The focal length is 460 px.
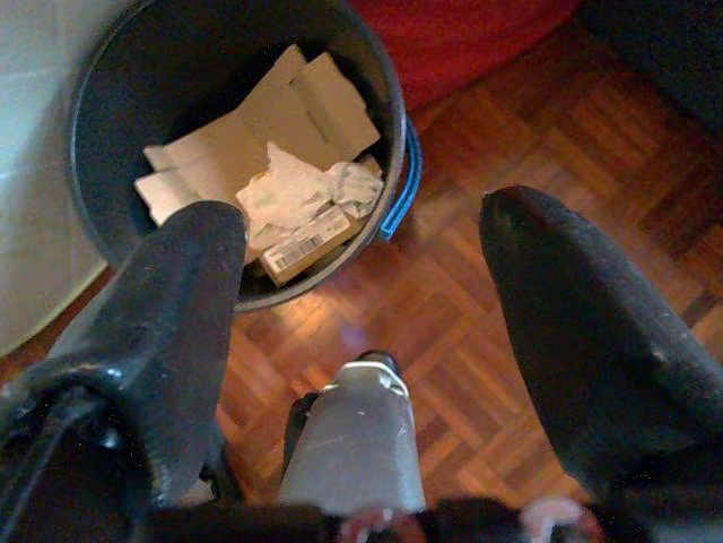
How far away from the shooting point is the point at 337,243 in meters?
0.49

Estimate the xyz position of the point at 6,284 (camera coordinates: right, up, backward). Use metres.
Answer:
(-0.422, -0.022, -0.538)

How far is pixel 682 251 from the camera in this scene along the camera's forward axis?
60.2 centimetres

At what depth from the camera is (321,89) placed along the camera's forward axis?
45.5 centimetres

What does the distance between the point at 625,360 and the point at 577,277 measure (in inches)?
0.51

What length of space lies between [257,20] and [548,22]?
0.39 meters

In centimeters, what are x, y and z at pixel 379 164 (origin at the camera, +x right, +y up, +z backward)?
(1.9, 10.5, -46.8)

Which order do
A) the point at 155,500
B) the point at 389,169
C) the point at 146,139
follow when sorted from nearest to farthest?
the point at 155,500, the point at 389,169, the point at 146,139

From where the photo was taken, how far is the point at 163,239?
2.83 inches

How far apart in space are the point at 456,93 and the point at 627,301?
2.068 feet

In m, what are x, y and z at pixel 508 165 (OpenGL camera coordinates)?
(0.205, 0.139, -0.626)

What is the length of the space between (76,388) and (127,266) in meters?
0.02

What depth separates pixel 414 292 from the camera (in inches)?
24.60

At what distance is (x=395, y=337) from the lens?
0.62 metres

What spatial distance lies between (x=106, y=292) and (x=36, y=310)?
698 millimetres

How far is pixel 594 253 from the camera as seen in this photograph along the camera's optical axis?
0.07m

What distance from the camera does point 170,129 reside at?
1.578ft

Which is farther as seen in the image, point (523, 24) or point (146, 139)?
point (523, 24)

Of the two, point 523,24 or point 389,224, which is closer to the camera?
point 389,224

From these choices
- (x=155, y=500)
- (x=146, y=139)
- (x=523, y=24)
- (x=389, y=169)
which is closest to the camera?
(x=155, y=500)

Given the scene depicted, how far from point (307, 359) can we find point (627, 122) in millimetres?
545

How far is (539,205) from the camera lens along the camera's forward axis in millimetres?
80
